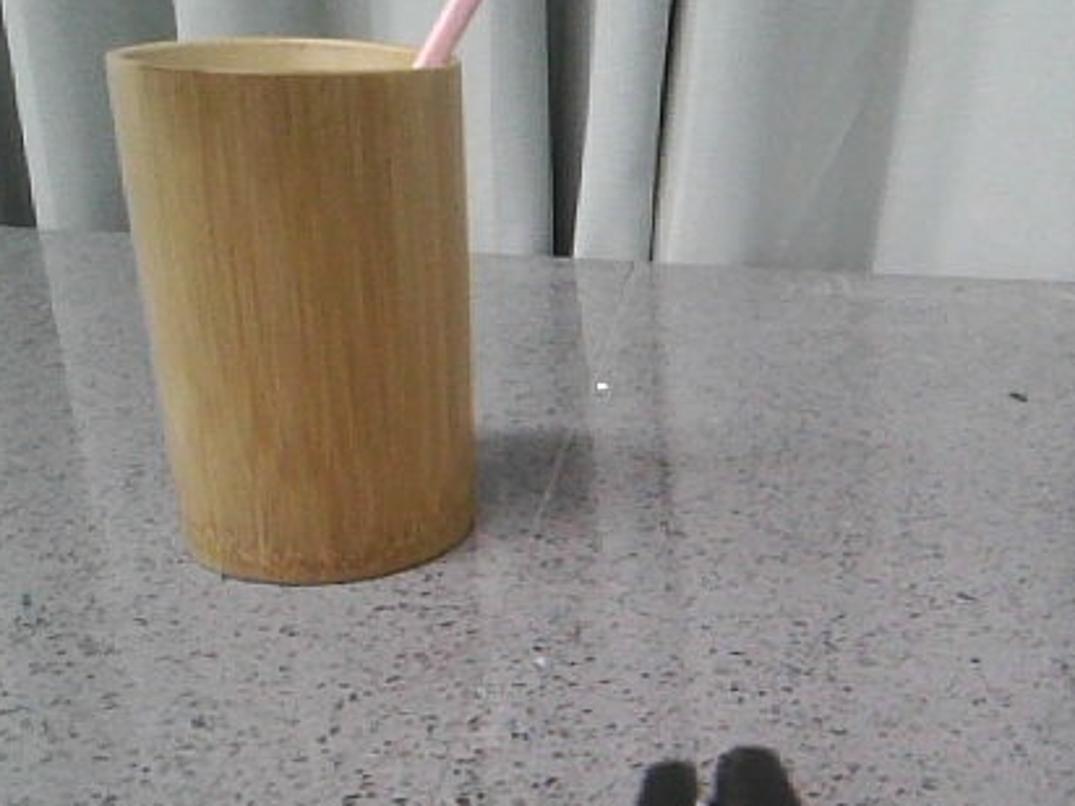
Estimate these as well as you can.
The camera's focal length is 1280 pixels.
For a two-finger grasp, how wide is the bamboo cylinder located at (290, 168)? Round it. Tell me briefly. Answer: The bamboo cylinder located at (290, 168) has a width of 8cm.
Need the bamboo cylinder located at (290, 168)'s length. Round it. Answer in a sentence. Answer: Physically, the bamboo cylinder located at (290, 168) is about 15cm in length.
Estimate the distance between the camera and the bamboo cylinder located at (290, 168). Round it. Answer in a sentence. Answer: Seen from the camera, the bamboo cylinder located at (290, 168) lies at a depth of 29cm.
